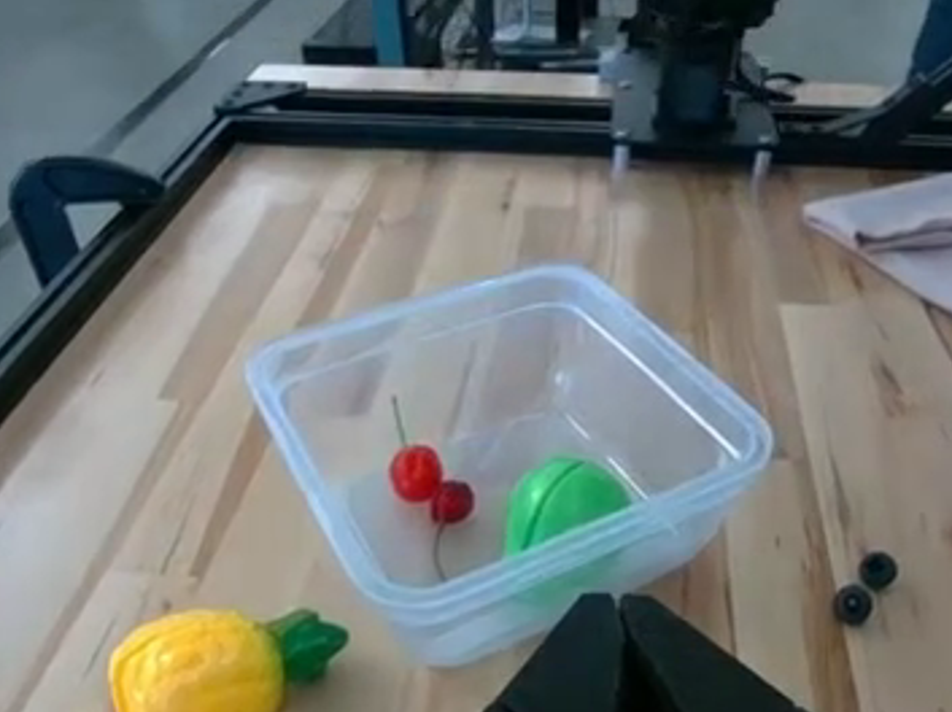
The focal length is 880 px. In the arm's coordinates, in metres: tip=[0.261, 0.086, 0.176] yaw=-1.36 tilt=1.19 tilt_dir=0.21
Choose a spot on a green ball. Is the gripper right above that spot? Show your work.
Green ball: pixel (564, 502)
Spot straight below the gripper: below the picture
Gap right in the picture ≈ -0.007 m
Gap up in the picture ≈ 0.179 m
Picture right, in the arm's axes = (cos(yaw), sin(yaw)) = (cos(-1.36), sin(-1.36)) = (0.209, -0.978)
Picture up, in the arm's axes = (-sin(yaw), cos(yaw)) = (0.978, 0.209)
Move = gap right * picture right + gap up * picture up = -0.007 * (0.209, -0.978) + 0.179 * (0.978, 0.209) = (0.174, 0.044) m
New position = tip + move = (0.261, 0.086) + (0.174, 0.044) = (0.435, 0.130) m
Length of the move = sqrt(0.174^2 + 0.044^2) = 0.179 m
Lined up (within 0.02 m)? 0.179 >= 0.02, so no
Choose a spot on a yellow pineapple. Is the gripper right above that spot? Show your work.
Yellow pineapple: pixel (200, 678)
Spot straight below the gripper: below the picture
Gap right in the picture ≈ -0.128 m
Gap up in the picture ≈ 0.105 m
Picture right, in the arm's axes = (cos(yaw), sin(yaw)) = (cos(-1.36), sin(-1.36)) = (0.209, -0.978)
Picture up, in the arm's axes = (-sin(yaw), cos(yaw)) = (0.978, 0.209)
Move = gap right * picture right + gap up * picture up = -0.128 * (0.209, -0.978) + 0.105 * (0.978, 0.209) = (0.076, 0.147) m
New position = tip + move = (0.261, 0.086) + (0.076, 0.147) = (0.337, 0.233) m
Length of the move = sqrt(0.076^2 + 0.147^2) = 0.165 m
Lined up (within 0.02 m)? 0.165 >= 0.02, so no
